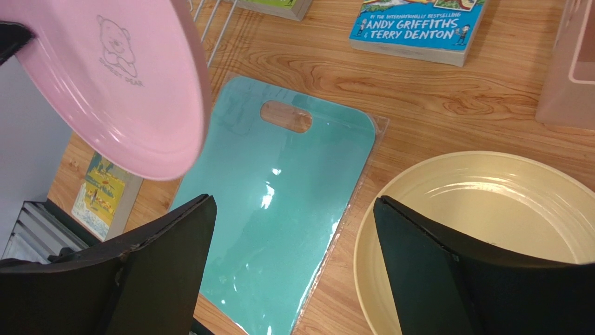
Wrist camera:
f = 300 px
Please report the distance between the lens and the spot at (x=377, y=245).
A: 0.188 m B: 0.297 m

B

Please report the distance between the lens and the spot at (x=320, y=25).
A: 0.619 m B: 0.403 m C: 0.951 m

B

Please report the distance between the lens and the spot at (x=96, y=193).
A: 0.272 m B: 0.516 m

B

Please report the distance between the lens and the spot at (x=550, y=194).
A: 0.242 m B: 0.138 m

A

Please report the distance between the lens and the spot at (x=393, y=217).
A: 0.119 m B: 0.255 m C: 0.056 m

A

Please report the distance between the lens and the spot at (x=523, y=125).
A: 0.280 m B: 0.141 m

A

